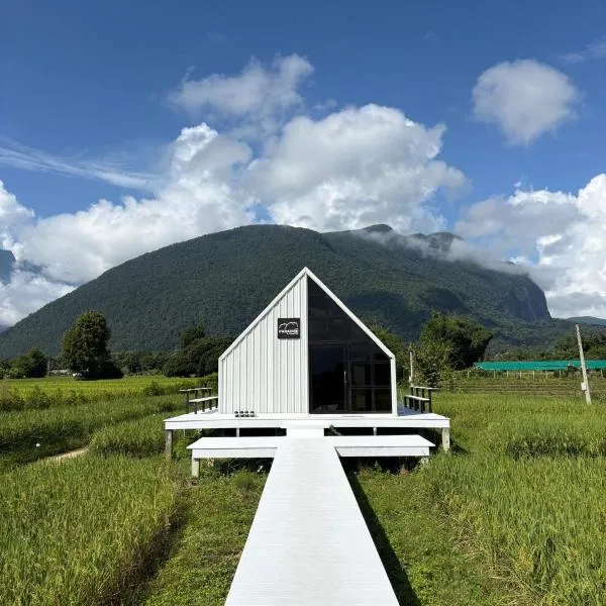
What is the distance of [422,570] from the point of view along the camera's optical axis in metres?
6.37

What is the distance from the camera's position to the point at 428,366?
129ft

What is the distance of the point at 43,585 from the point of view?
4.91 m

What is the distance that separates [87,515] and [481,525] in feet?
17.7

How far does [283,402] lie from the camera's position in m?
15.0

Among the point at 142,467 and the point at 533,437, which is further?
the point at 533,437

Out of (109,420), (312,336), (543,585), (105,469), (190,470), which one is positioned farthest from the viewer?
(109,420)

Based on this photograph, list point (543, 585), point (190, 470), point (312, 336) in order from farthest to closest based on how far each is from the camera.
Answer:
point (312, 336) → point (190, 470) → point (543, 585)

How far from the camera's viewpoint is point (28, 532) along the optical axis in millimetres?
6684

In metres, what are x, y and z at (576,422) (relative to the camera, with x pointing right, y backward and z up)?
(8.02, -14.95, -3.52)

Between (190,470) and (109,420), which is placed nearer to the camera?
(190,470)

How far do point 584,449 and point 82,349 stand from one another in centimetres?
5972

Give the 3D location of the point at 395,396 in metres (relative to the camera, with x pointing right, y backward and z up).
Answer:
(2.64, -14.55, -2.67)

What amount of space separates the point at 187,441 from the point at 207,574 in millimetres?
9574

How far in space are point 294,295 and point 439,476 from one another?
7.49 meters

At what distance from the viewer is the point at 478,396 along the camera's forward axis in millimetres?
29219

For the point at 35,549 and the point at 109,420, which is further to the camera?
the point at 109,420

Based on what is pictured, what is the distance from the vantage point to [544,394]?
38.9 m

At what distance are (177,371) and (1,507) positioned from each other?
235ft

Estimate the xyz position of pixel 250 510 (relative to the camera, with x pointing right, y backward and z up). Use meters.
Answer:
(-0.91, -8.86, -3.61)

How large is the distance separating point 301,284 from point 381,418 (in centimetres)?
455

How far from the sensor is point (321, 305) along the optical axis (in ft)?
50.1

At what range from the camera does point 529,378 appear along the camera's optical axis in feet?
178
